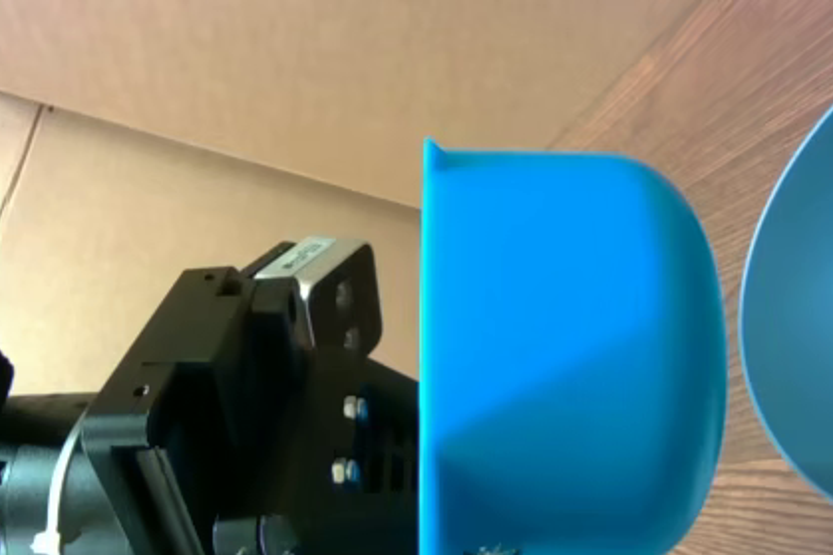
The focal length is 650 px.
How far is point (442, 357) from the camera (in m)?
0.09
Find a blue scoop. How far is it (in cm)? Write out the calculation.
Pixel: (575, 361)
Opposite edges: (419, 428), (719, 433)
Size in the image = √((719 - 419)² + (433 - 428)²) = 300 px
Physical size ≈ 4.3 cm
Depth = focal length × physical size / size in the image = 650 × 4.3 / 300 = 9.3 cm
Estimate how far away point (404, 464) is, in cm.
15.0
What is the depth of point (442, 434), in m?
0.09
